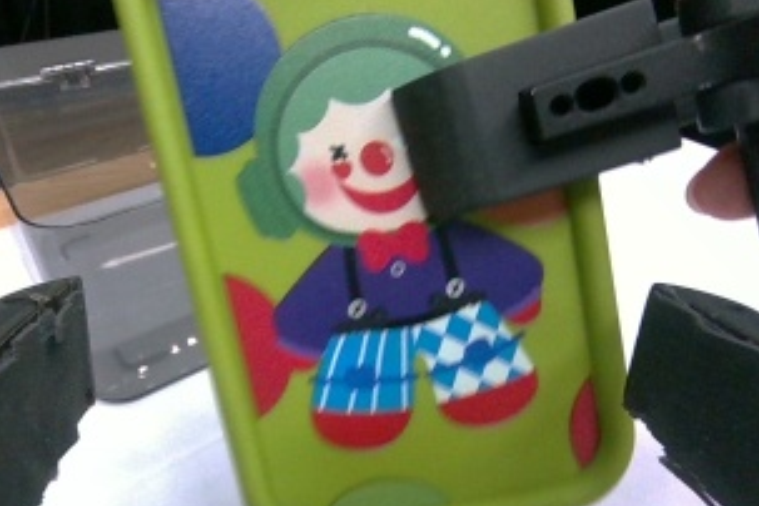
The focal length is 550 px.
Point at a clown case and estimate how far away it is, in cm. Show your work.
Position in the image: (412, 341)
Opposite edges: (190, 272), (598, 211)
Apparent span = sqrt((598 - 190)**2 + (272 - 211)**2) = 413 px
Physical span ~ 6.6 cm
Depth = focal length * physical span / apparent span = 550 * 6.6 / 413 = 8.8 cm
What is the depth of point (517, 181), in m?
0.078
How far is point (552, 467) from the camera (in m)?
0.094
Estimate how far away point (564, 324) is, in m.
0.091
